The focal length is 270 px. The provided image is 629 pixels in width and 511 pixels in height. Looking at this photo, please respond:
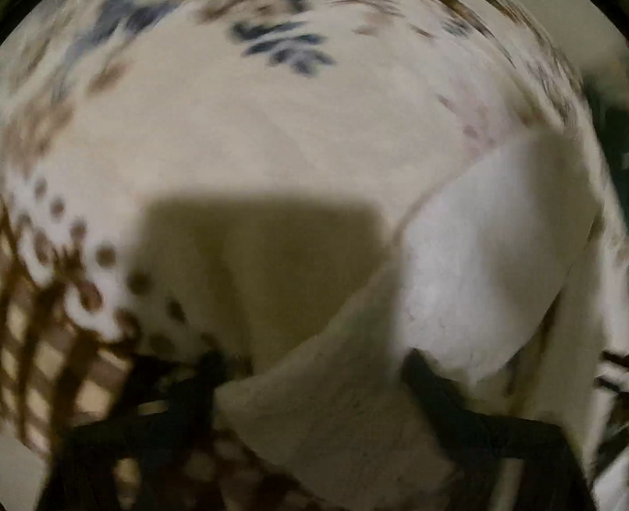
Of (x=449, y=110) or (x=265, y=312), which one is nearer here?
(x=265, y=312)

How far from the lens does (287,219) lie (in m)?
0.107

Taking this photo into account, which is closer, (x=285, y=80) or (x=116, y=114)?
(x=116, y=114)

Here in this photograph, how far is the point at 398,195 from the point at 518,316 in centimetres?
11.1

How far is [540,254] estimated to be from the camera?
14.7cm

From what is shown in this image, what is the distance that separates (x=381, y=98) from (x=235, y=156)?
0.093m

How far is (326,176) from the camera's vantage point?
0.379 ft

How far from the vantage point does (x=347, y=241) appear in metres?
0.114

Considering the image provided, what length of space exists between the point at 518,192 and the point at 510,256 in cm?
5.5

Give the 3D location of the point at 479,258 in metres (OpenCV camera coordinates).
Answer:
(0.092, 0.000, 0.130)

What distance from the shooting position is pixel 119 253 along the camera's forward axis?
0.084 meters

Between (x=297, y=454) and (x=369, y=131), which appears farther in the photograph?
(x=369, y=131)

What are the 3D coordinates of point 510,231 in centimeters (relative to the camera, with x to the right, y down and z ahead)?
(12.6, -1.8, 14.1)

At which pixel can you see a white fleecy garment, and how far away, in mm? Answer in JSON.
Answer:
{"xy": [469, 261], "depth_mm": 128}

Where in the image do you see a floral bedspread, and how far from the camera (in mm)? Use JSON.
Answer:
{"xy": [234, 124], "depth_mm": 106}

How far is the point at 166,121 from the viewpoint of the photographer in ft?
0.314

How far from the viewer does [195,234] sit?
9.5 cm

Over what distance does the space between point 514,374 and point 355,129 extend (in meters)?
0.199

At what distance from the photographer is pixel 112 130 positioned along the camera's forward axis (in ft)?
0.286
